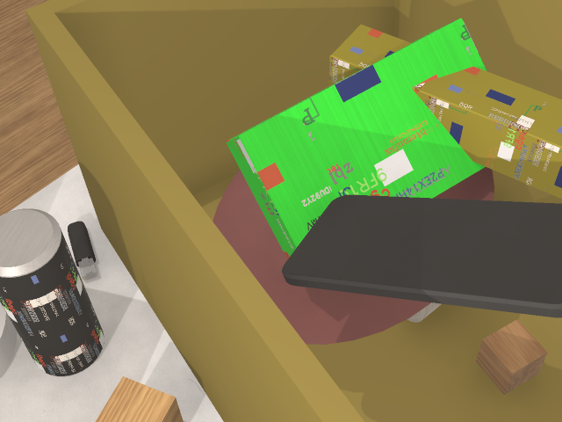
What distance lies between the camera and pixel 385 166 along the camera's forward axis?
49.3 centimetres

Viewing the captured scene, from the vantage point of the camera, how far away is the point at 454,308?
0.60 m

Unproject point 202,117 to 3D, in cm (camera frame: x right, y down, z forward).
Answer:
(-6.2, -7.3, 62.4)

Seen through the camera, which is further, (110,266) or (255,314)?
(110,266)

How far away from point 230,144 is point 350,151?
7.5 centimetres

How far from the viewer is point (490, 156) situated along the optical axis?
49.9 centimetres

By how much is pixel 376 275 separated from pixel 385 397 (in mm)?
178

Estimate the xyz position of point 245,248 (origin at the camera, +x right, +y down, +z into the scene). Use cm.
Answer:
(-2.7, 2.8, 59.6)

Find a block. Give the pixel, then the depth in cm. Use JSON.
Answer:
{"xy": [510, 356], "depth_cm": 53.6}

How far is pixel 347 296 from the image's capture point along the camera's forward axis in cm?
53.7

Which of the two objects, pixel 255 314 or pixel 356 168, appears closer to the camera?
pixel 255 314

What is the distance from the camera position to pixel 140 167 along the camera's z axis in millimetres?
406

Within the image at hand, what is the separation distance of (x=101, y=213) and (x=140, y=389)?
15.6 cm

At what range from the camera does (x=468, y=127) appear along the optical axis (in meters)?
0.49

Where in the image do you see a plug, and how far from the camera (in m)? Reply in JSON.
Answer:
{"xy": [82, 250], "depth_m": 0.635}

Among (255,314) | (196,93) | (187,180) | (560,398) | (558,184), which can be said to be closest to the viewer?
(255,314)

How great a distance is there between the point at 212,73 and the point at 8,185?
1223mm

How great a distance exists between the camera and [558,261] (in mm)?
373

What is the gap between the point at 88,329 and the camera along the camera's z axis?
0.56 metres
